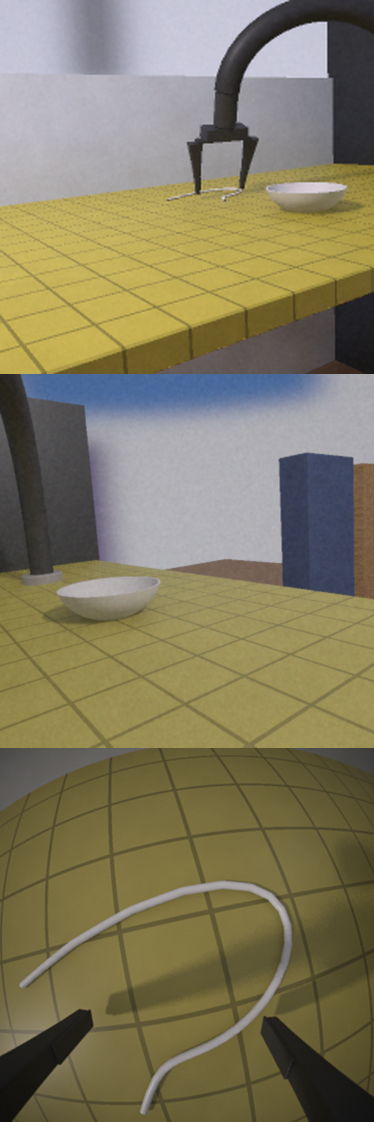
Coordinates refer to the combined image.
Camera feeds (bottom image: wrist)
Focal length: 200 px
In this picture, how far from the camera is the spot at pixel (x=215, y=1074)?
Answer: Approx. 10.7cm
Estimate how far from the lens the spot at pixel (x=129, y=1008) is.
Answer: Approx. 11.5cm
Find the depth of the spot at pixel (x=215, y=819).
Answer: Approx. 14.0cm
Is the spot at pixel (x=197, y=768) less than 7cm away from where the picture was taken?
Answer: No
